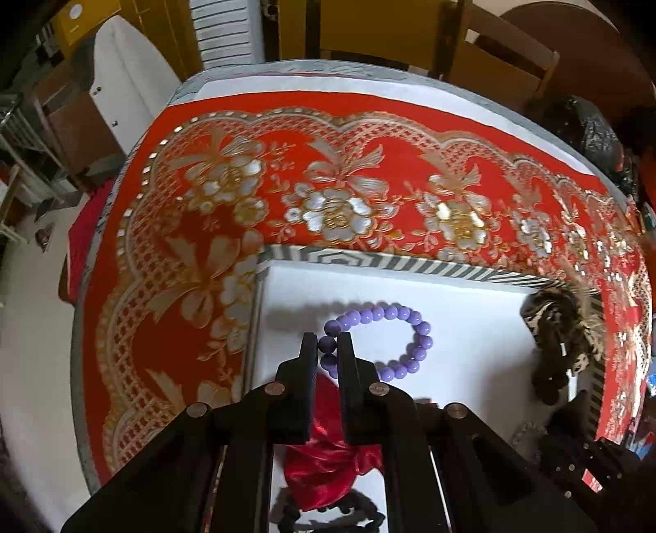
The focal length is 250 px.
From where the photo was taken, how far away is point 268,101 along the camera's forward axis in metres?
0.225

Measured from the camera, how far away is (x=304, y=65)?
0.842ft

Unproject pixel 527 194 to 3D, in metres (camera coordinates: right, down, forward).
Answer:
(0.234, -0.094, 0.216)

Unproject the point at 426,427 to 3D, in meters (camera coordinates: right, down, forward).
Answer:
(0.031, 0.048, 0.066)

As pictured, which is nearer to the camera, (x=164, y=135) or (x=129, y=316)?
(x=129, y=316)

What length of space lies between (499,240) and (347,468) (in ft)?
0.717

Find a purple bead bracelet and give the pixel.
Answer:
[413,320]

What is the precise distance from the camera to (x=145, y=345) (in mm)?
145

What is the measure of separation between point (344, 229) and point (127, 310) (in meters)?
0.183

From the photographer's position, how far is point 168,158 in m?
0.195

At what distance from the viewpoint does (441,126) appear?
0.764ft

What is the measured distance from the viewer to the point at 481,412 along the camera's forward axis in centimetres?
14.4

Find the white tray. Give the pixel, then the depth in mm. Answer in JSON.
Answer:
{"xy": [369, 260], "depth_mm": 145}

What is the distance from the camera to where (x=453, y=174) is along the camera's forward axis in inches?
8.25

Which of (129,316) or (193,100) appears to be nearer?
(129,316)

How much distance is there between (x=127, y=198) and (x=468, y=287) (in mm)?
312

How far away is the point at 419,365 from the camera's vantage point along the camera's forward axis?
15.1 centimetres

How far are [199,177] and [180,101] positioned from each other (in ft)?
0.545

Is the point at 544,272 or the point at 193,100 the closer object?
the point at 544,272
